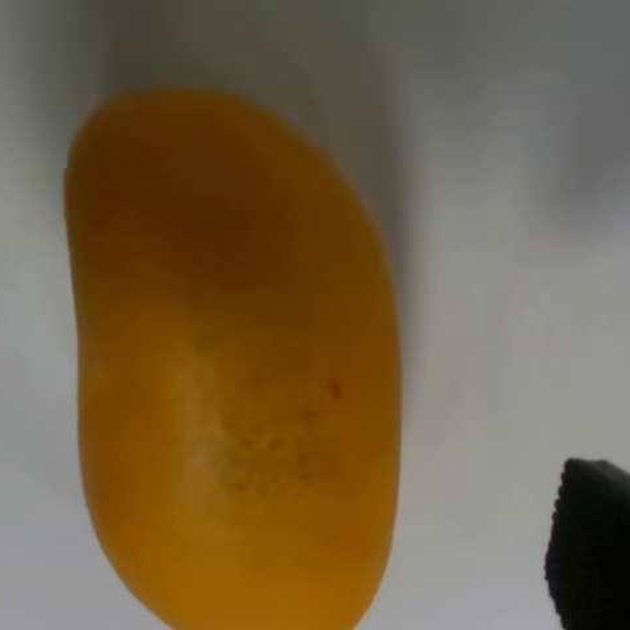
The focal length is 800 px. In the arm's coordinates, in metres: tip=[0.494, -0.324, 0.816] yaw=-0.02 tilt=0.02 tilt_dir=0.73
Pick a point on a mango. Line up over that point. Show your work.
Mango: pixel (235, 356)
Going straight down, the gripper lands at: (252, 494)
Gap right in the picture ≈ -0.002 m
Gap up in the picture ≈ 0.022 m
Picture right, in the arm's axes = (cos(yaw), sin(yaw)) = (cos(-0.02), sin(-0.02)) = (1.000, -0.020)
Picture up, in the arm's axes = (-sin(yaw), cos(yaw)) = (0.020, 1.000)
Move = gap right × picture right + gap up × picture up = -0.002 × (1.000, -0.020) + 0.022 × (0.020, 1.000) = (-0.002, 0.022) m
Target = tip + move = (0.494, -0.324) + (-0.002, 0.022) = (0.492, -0.302) m
Distance to move = √((-0.002)² + 0.022²) = 0.022 m
Lined up before moving (within 0.02 m)? 0.022 ≥ 0.02, so no
